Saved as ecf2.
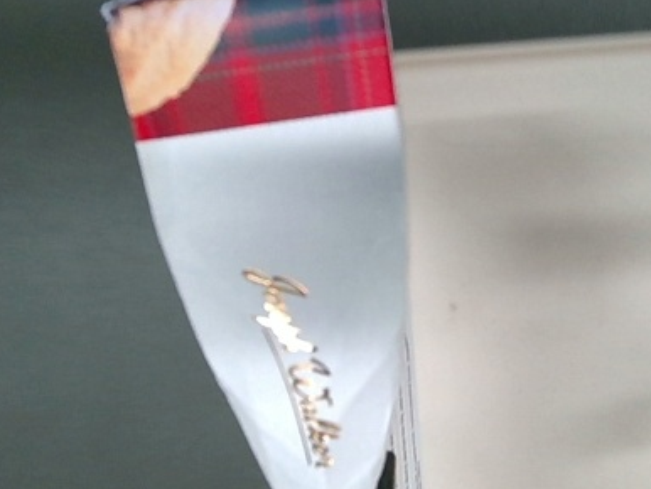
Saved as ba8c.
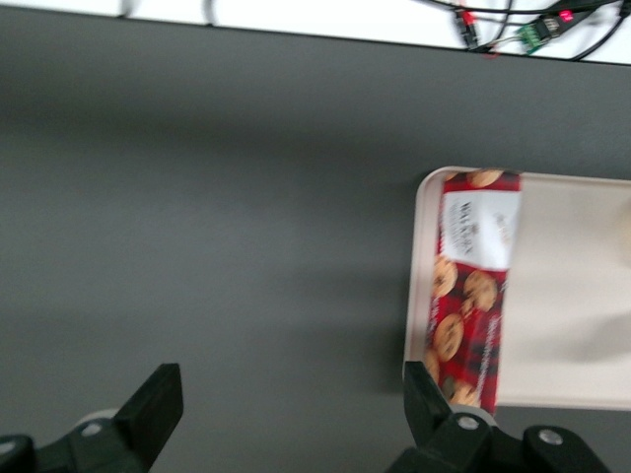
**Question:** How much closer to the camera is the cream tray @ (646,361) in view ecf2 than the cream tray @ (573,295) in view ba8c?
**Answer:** 11.2 cm

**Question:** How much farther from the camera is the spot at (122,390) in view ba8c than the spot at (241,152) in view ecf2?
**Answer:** 32.8 cm

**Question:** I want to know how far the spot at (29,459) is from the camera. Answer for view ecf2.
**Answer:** 36.5 cm

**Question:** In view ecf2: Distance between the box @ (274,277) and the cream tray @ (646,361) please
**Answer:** 29.9 cm

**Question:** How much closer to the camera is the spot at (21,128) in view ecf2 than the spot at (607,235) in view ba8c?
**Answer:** 9.9 cm

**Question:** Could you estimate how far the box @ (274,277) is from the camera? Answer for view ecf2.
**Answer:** 10.4 cm

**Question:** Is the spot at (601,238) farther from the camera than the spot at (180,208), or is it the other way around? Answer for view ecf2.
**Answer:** the spot at (601,238)

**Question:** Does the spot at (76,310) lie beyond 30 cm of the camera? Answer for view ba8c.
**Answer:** yes

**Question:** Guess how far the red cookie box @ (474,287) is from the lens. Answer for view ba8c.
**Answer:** 37.2 cm

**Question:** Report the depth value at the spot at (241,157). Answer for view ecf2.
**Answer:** 10.2 cm

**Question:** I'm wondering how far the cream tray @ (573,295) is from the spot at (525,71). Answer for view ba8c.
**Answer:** 26.6 cm

